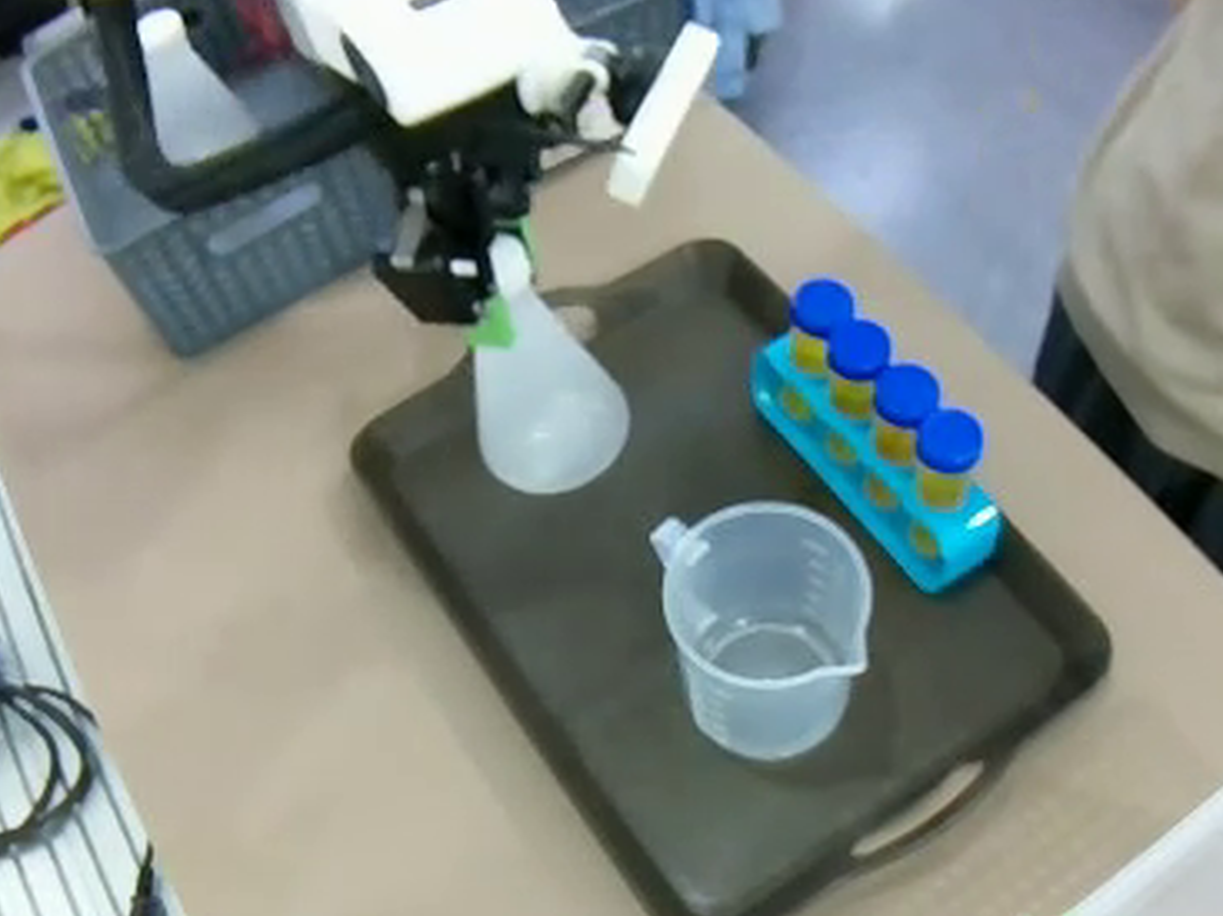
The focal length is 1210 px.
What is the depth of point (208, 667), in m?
0.693
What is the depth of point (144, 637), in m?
0.706
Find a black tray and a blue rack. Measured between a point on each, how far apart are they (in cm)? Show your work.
Black tray: pixel (724, 841), depth ~ 61.7 cm
Blue rack: pixel (941, 544), depth ~ 62.4 cm
Difference across the image ~ 19.1 cm
Depth difference = 62.4 - 61.7 = 0.7 cm
Distance = sqrt(difference across the image**2 + depth difference**2) = sqrt(19.1**2 + 0.7**2) = 19.1 cm
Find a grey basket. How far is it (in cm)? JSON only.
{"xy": [208, 274], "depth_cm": 75.2}
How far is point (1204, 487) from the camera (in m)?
0.798
